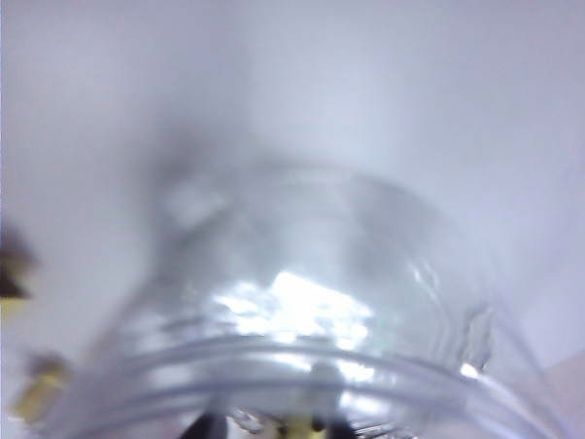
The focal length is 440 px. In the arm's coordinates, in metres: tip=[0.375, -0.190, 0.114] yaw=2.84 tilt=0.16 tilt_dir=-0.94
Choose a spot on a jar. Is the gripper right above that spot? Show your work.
Jar: pixel (321, 321)
Where the gripper would land: (300, 327)
Offset right in the picture ≈ 0.006 m
Offset up in the picture ≈ 0.002 m
Picture right, in the arm's axes = (cos(yaw), sin(yaw)) = (cos(2.84), sin(2.84)) = (-0.955, 0.297)
Picture up, in the arm's axes = (-sin(yaw), cos(yaw)) = (-0.297, -0.955)
Move = offset right * picture right + offset up * picture up = 0.006 * (-0.955, 0.297) + 0.002 * (-0.297, -0.955) = (-0.006, 0.000) m
Goal = tip + move = (0.375, -0.190) + (-0.006, 0.000) = (0.369, -0.190) m
Length of the move = sqrt((-0.006)^2 + 0.000^2) = 0.006 m
Lined up (within 0.02 m)? 0.006 < 0.02, so yes
